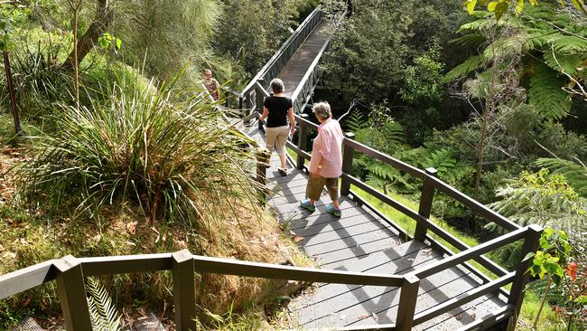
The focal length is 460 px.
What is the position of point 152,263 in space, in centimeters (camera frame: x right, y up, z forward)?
(-66, -46, 214)

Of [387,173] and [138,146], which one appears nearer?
[138,146]

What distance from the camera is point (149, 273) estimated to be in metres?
3.14

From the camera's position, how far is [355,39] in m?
16.3

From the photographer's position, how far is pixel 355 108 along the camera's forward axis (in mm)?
17219

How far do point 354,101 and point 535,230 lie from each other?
12549 mm

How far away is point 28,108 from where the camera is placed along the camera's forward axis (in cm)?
545

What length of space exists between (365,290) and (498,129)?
9662 mm

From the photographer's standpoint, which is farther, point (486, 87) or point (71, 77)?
point (486, 87)

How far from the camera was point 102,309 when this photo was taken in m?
2.47

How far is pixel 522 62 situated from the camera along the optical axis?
13234mm

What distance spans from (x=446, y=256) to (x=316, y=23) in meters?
18.7

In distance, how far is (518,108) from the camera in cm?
1141

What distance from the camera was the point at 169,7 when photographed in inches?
298

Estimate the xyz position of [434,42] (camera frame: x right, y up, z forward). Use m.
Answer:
(4.91, 4.25, 15.85)

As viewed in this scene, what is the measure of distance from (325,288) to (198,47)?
6.55 m

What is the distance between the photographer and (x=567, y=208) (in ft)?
22.6

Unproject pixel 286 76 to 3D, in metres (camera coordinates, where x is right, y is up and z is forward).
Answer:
(-0.24, 3.14, 16.11)

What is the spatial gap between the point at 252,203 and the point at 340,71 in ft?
43.0

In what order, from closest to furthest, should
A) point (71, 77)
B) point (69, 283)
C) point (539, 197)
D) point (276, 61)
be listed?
point (69, 283)
point (71, 77)
point (539, 197)
point (276, 61)

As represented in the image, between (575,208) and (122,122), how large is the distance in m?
6.48

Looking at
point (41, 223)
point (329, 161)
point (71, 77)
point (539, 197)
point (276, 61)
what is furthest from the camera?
point (276, 61)

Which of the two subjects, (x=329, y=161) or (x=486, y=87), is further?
(x=486, y=87)
